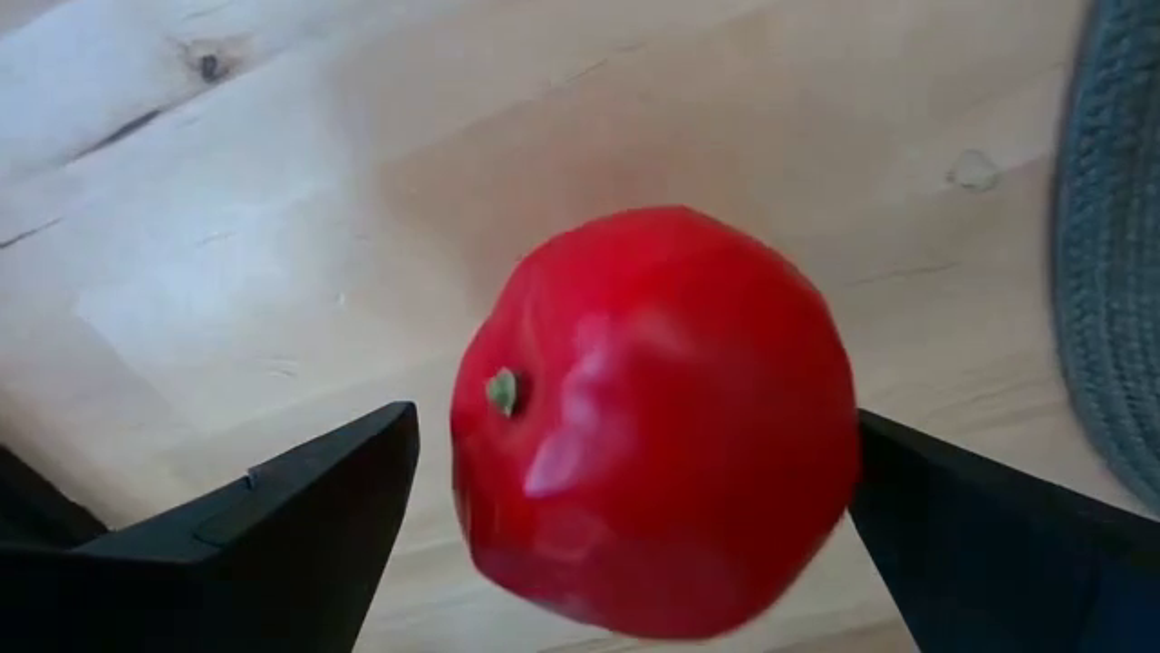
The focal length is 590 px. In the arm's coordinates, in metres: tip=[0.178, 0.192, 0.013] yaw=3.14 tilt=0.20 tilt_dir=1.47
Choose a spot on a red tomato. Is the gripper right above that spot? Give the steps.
Red tomato: pixel (657, 421)
Spot straight below the gripper: (638, 434)
Gap right in the image ≈ 0.000 m
Gap up in the image ≈ 0.026 m
Image right, in the arm's axes = (cos(yaw), sin(yaw)) = (cos(3.14), sin(3.14)) = (-1.000, 0.002)
Image up, in the arm's axes = (-sin(yaw), cos(yaw)) = (-0.002, -1.000)
Move = gap right × image right + gap up × image up = 0.000 × (-1.000, 0.002) + 0.026 × (-0.002, -1.000) = (0.000, -0.026) m
New position = tip + move = (0.178, 0.192) + (0.000, -0.026) = (0.178, 0.166) m
Length of the move = √(0.000² + (-0.026)²) = 0.026 m
Lined up (within 0.02 m)? 0.026 ≥ 0.02, so no
